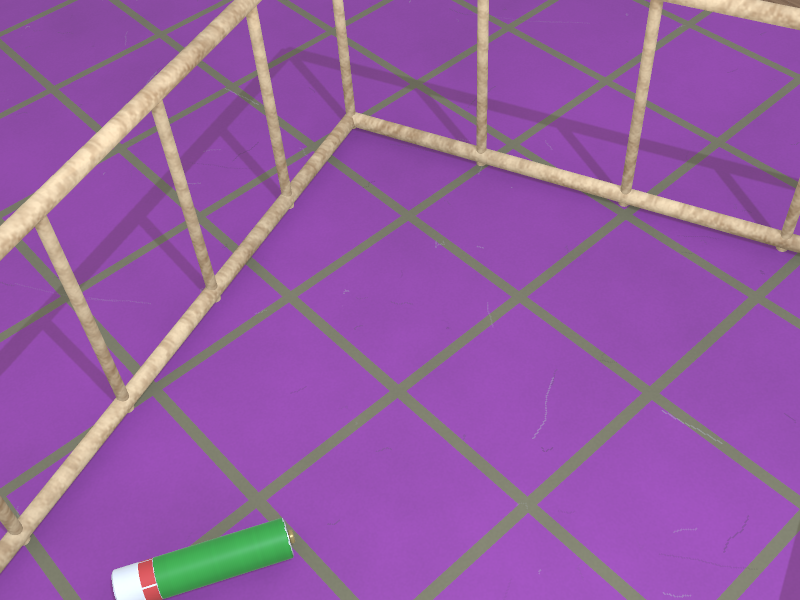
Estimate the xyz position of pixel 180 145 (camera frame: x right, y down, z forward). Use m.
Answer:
(-0.081, -0.057, 0.362)

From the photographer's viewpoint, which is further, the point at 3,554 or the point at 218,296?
the point at 218,296

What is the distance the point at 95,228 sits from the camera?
0.335 meters

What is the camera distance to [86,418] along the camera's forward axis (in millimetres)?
284

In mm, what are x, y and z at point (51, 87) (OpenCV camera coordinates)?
(-139, -85, 389)

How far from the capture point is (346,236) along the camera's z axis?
32.6cm

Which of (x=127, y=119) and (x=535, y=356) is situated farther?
(x=535, y=356)

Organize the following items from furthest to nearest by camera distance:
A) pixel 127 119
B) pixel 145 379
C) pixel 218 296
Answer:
pixel 218 296, pixel 145 379, pixel 127 119

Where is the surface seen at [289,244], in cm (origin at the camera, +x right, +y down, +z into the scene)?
(-3.7, -1.8, 32.5)

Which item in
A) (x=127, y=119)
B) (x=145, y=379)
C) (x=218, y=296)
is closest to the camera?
(x=127, y=119)

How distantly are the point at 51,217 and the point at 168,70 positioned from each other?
4.40 inches

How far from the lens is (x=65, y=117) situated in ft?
1.235

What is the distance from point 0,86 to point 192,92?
0.080 meters

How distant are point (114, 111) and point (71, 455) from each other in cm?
15.9

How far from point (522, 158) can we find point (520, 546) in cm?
14.3

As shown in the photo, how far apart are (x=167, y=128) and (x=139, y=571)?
11.3 centimetres

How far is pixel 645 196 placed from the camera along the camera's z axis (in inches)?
12.69

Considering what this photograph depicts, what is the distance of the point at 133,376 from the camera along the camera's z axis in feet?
0.938

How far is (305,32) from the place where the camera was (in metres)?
0.405

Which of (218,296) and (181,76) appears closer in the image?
(181,76)

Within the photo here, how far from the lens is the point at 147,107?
0.246 m

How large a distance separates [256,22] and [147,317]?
0.097 m

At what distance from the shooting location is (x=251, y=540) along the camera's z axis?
0.802 feet
